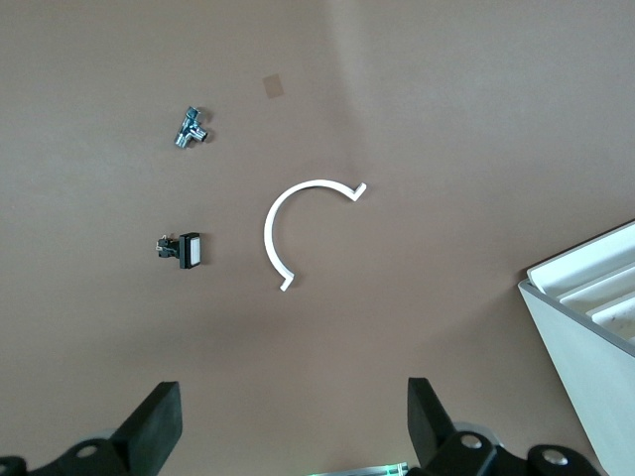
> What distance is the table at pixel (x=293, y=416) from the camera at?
around 63.7cm
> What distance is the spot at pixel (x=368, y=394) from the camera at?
around 62.5cm
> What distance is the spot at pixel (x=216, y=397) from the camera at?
around 63.4cm
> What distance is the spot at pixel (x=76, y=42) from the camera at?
around 54.0cm
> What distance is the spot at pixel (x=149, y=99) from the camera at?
around 55.2cm
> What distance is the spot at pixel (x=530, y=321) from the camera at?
around 59.2cm
